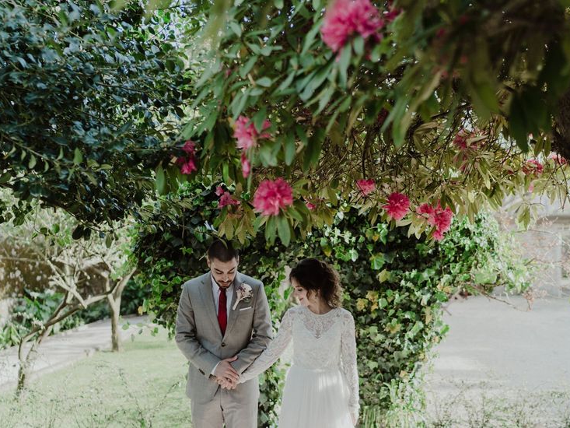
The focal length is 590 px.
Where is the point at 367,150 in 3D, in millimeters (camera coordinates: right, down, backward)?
(340, -262, -2456)

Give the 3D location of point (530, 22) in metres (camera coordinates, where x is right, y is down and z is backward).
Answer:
(0.43, -0.34, -1.05)

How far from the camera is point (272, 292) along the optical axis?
3953mm

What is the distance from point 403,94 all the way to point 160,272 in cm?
293

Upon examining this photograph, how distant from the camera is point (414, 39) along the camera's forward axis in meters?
1.14

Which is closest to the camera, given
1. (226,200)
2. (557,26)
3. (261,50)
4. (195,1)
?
(557,26)

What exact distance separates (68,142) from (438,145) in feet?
5.18

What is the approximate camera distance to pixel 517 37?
1.10 meters

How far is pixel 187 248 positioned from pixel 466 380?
4.90m

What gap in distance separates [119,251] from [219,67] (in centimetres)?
509

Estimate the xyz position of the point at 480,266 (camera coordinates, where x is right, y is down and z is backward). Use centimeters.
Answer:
(133, 36, -405)

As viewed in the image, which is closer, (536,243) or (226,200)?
(226,200)

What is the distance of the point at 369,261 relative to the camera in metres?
3.99

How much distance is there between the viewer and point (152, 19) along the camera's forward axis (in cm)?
302

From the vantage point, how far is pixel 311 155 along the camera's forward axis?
151 cm

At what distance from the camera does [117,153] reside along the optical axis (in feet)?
7.32

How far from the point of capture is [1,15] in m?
2.15

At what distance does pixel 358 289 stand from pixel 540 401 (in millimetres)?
2464

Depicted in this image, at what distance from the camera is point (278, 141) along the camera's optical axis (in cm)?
150

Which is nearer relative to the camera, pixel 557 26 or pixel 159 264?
pixel 557 26

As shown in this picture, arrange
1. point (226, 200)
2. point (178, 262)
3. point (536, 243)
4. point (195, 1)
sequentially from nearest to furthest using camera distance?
point (195, 1), point (226, 200), point (178, 262), point (536, 243)

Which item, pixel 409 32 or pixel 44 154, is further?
pixel 44 154

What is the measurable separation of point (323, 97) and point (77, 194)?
1.35 meters
